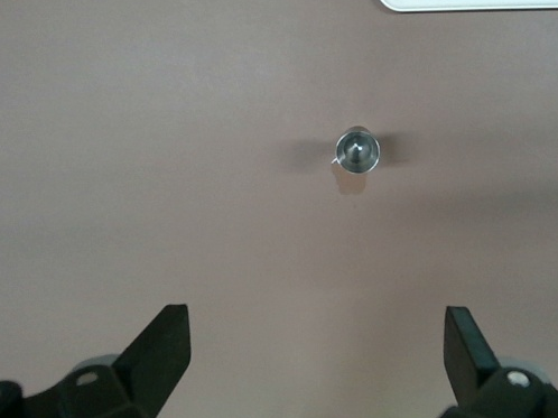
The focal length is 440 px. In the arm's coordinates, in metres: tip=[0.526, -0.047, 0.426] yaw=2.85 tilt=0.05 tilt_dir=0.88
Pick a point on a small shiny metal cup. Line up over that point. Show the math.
Small shiny metal cup: at (356, 147)
Where the gripper would land: (342, 171)
Offset right in the image ≈ 0.019 m
Offset up in the image ≈ 0.040 m
Image right, in the arm's axes = (cos(yaw), sin(yaw)) = (cos(2.85), sin(2.85)) = (-0.958, 0.287)
Image up, in the arm's axes = (-sin(yaw), cos(yaw)) = (-0.287, -0.958)
Move = offset right · image right + offset up · image up = 0.019 · (-0.958, 0.287) + 0.040 · (-0.287, -0.958) = (-0.030, -0.033) m
New position = tip + move = (0.526, -0.047) + (-0.030, -0.033) = (0.496, -0.080) m
Length of the move = √((-0.030)² + (-0.033)²) = 0.045 m
Lined up before moving (within 0.02 m)? 0.045 ≥ 0.02, so no
